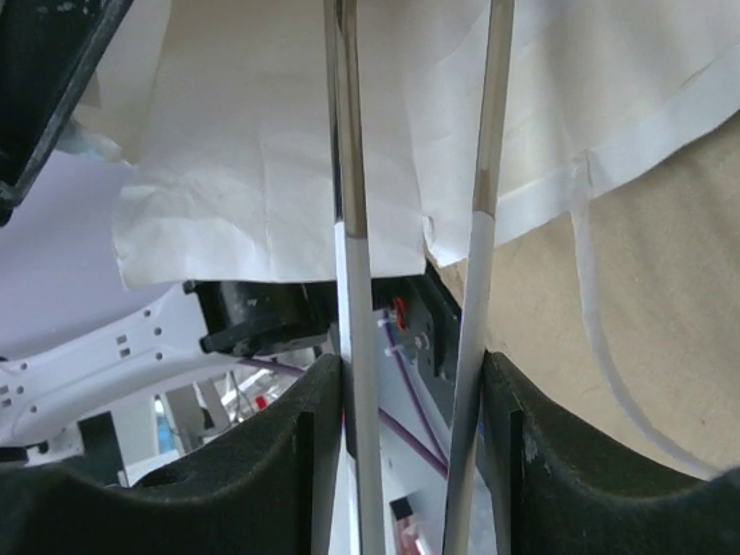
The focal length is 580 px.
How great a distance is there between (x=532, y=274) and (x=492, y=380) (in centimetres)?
15.2

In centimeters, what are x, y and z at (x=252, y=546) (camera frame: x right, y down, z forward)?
(-1.3, 3.0, 6.3)

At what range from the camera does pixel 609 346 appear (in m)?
0.214

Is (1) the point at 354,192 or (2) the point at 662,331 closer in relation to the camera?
(1) the point at 354,192

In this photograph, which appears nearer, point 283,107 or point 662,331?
point 662,331

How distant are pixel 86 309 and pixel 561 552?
76.3 centimetres

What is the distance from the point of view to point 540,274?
9.96 inches

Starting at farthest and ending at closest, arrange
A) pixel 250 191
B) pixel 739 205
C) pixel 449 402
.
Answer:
pixel 449 402
pixel 250 191
pixel 739 205

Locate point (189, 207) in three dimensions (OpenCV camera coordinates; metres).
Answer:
(-0.062, -0.024, 0.207)

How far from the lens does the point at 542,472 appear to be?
0.074 m

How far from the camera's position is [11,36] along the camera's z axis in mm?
156

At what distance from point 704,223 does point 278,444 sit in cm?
12.9

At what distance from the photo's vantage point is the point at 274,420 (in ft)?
0.322

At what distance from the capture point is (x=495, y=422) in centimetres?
11.4

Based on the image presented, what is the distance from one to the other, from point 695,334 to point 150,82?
0.193m

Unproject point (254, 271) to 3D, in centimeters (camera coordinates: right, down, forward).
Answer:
(-4.0, -0.2, 20.9)

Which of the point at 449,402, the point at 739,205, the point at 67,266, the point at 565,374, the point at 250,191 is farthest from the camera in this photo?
the point at 67,266

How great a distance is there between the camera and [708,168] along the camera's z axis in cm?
14.4

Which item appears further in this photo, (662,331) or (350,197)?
(662,331)

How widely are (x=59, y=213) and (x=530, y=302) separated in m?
0.605

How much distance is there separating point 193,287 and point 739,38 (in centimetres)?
38.9

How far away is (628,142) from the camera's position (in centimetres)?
16.8

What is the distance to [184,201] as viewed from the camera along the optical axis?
0.207m
